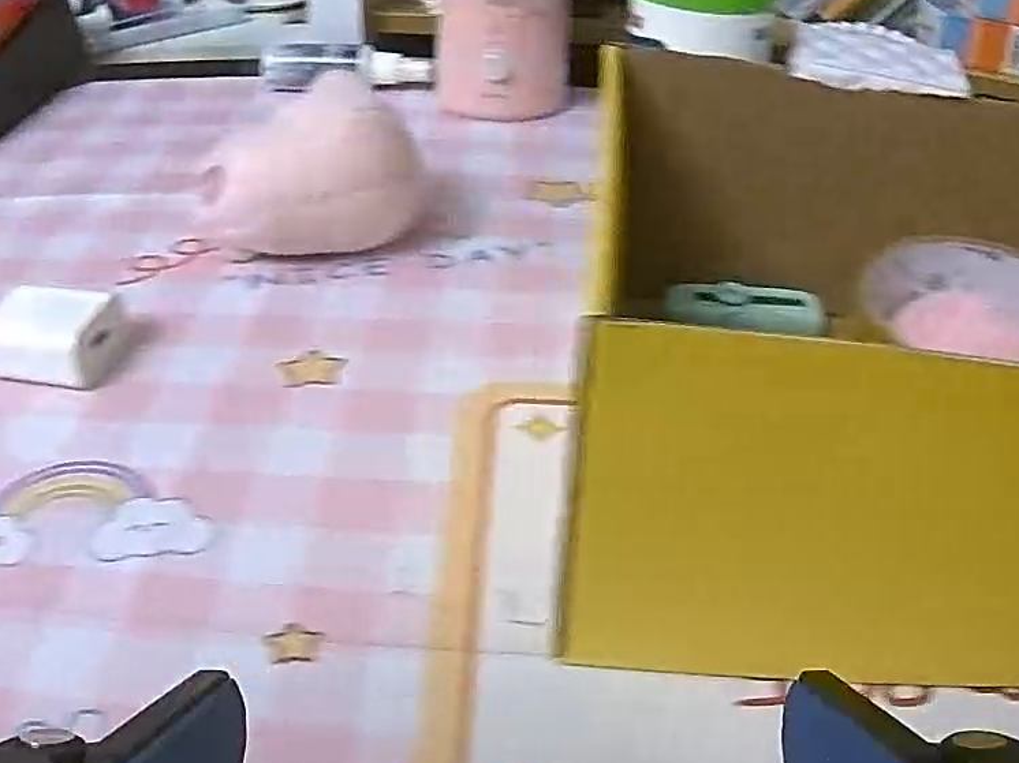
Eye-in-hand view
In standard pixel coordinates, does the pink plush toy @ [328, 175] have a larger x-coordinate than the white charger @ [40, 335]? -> Yes
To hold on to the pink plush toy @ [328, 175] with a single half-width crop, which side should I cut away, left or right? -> Right
